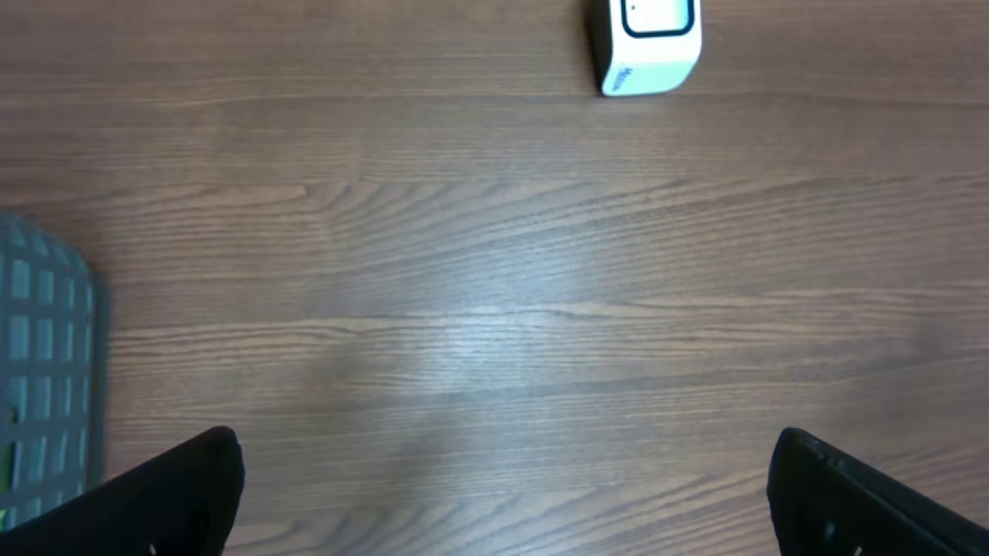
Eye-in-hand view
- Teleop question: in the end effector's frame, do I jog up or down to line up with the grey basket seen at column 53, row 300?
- Down
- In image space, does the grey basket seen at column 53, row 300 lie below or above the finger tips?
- Above
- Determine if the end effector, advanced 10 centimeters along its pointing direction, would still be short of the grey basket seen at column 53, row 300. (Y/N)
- Y
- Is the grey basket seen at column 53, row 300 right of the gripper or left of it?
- Left
